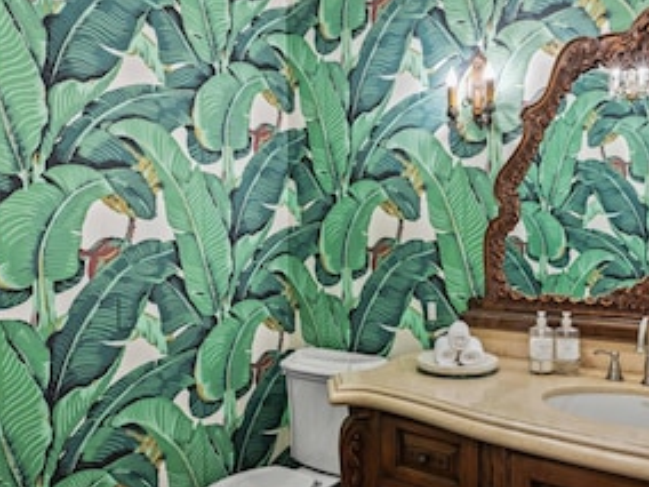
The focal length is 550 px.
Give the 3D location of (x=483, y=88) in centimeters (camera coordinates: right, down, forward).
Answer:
(60, -57, 195)

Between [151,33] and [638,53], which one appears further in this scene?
[151,33]

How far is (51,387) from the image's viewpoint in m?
1.96

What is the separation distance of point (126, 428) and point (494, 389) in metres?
1.33

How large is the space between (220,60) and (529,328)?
1627 millimetres

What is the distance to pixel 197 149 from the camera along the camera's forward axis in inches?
90.8

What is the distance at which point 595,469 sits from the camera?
1.11m

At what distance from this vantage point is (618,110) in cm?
164

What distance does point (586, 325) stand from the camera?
170 cm

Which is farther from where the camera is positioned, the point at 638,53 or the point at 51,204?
the point at 51,204

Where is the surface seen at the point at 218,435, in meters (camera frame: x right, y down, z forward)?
(-0.40, 0.78, 2.36)

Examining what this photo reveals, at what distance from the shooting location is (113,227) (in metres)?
2.09

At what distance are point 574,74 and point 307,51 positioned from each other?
1.29m

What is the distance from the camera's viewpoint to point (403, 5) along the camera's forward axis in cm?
224

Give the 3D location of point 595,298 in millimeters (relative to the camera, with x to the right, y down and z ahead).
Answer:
(907, 180, 1699)

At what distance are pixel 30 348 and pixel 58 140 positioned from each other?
671mm

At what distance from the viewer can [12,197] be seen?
1895 mm

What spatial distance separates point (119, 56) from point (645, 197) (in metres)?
1.85

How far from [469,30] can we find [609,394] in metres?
1.39

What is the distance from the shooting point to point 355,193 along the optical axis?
94.8 inches

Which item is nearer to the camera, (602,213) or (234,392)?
(602,213)

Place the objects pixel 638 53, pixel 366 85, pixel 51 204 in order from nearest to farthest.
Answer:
pixel 638 53, pixel 51 204, pixel 366 85

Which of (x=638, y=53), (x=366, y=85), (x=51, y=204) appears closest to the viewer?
(x=638, y=53)
